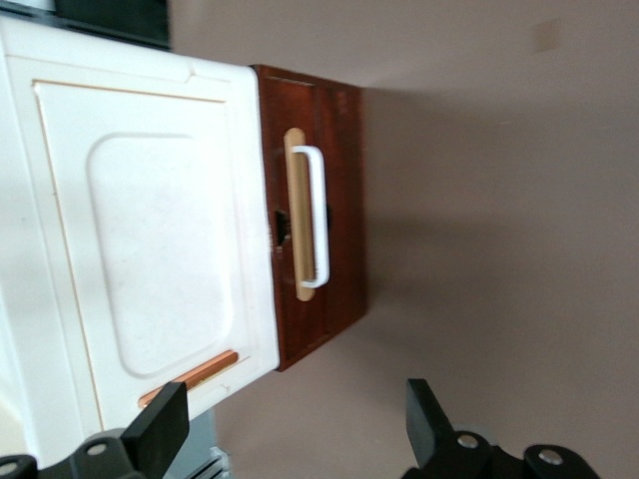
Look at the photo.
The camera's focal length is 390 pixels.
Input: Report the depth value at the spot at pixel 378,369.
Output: 636 millimetres
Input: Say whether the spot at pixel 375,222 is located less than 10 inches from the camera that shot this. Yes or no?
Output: no
